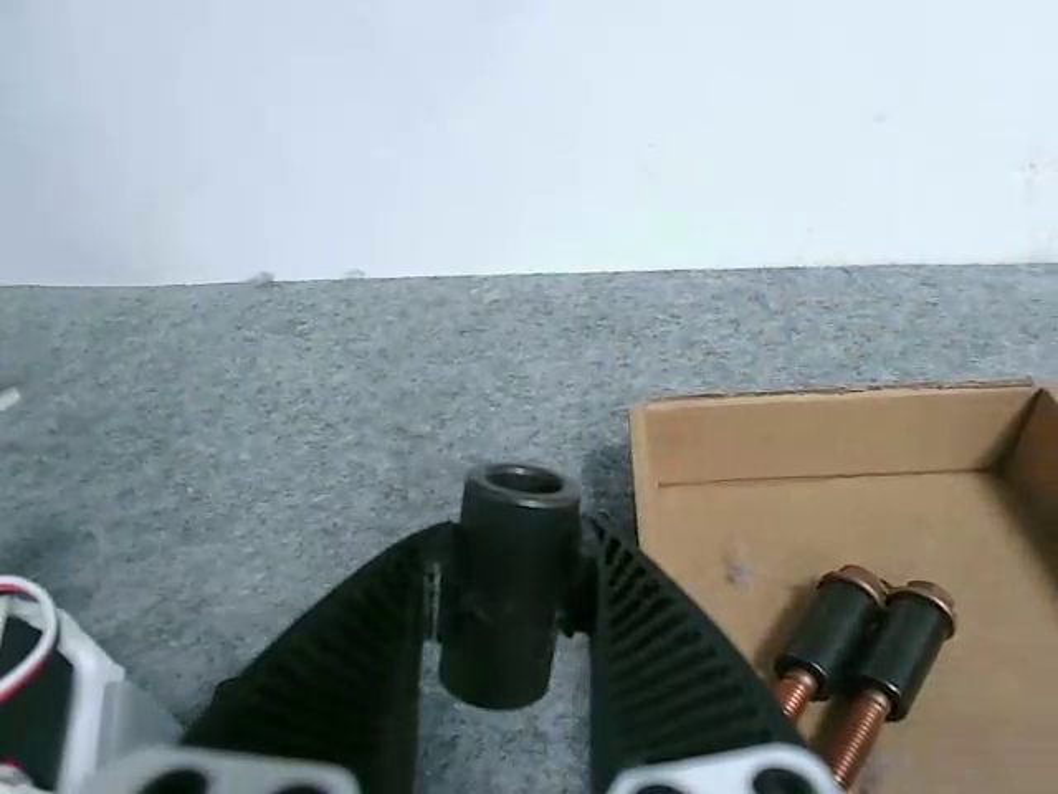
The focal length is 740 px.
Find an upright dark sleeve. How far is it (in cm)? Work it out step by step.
Location: (509, 581)
Opposite edges: (442, 567), (567, 604)
Span in pixels = √((567 − 442)² + (604 − 567)²) = 130 px
True span ≈ 2.1 cm
Depth = focal length × true span ÷ span in pixels = 740 × 2.1 ÷ 130 = 12.0 cm
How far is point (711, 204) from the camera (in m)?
0.426
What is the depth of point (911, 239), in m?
0.427
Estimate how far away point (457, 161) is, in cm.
42.6
